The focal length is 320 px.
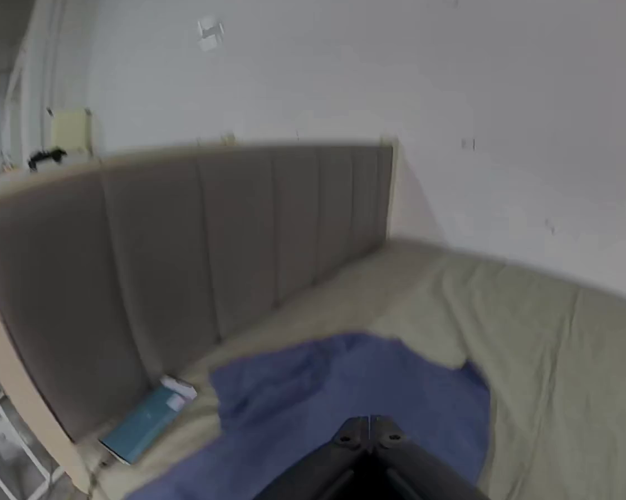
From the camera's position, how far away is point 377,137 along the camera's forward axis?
1.137 meters

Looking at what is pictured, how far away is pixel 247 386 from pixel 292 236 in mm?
336

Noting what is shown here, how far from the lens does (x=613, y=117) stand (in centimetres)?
62.6

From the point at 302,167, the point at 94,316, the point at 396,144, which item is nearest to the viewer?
the point at 94,316

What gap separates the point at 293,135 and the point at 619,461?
1.481 metres

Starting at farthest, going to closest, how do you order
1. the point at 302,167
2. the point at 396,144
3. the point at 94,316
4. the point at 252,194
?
the point at 396,144, the point at 302,167, the point at 252,194, the point at 94,316

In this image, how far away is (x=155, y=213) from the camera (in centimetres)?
40.5

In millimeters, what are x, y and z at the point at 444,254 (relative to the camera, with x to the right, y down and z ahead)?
(437, 9, 999)

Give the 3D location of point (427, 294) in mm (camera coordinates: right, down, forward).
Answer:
(279, 107, 733)

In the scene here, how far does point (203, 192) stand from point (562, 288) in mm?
988

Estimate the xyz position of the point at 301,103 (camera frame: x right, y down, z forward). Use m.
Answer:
(-0.068, -0.629, 1.285)

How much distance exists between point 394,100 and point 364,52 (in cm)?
23.8

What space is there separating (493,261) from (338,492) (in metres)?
1.063

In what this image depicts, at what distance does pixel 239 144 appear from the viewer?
0.522 m

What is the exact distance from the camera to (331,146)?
734mm

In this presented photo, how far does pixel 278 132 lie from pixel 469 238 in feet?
3.086

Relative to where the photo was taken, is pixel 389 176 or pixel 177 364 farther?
pixel 389 176

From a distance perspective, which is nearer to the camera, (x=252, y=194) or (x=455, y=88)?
(x=252, y=194)

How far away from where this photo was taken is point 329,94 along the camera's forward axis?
1.196 meters

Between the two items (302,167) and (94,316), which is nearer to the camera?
(94,316)

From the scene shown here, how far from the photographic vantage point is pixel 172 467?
304 millimetres

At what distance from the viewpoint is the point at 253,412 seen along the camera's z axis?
1.259 feet

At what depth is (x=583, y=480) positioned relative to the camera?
0.226m
